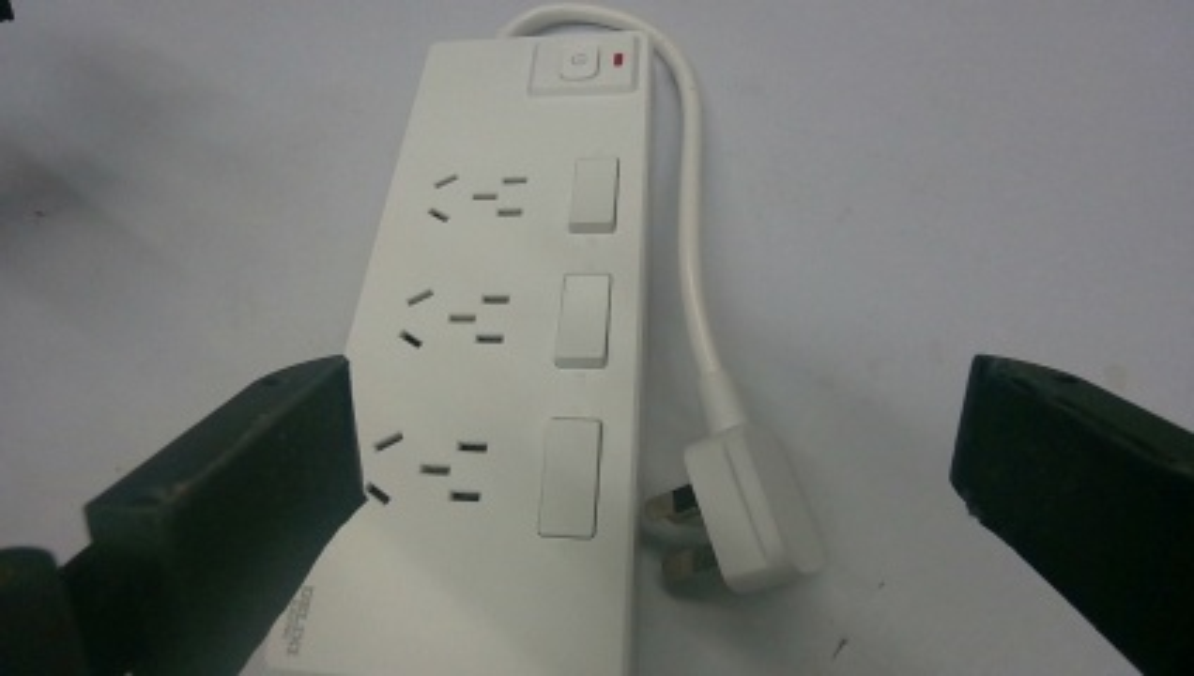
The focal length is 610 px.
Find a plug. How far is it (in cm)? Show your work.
Position in the image: (744, 497)
Endpoints: (703, 440), (753, 590)
Apparent size = √((753 − 703)² + (590 − 440)²) = 158 px
Real size ≈ 3.4 cm
Distance = focal length × real size ÷ apparent size = 610 × 3.4 ÷ 158 = 13.1 cm
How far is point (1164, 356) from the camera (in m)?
0.172
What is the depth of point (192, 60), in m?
0.287
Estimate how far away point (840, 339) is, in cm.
18.6
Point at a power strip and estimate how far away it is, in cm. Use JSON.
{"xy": [471, 581], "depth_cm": 14.4}
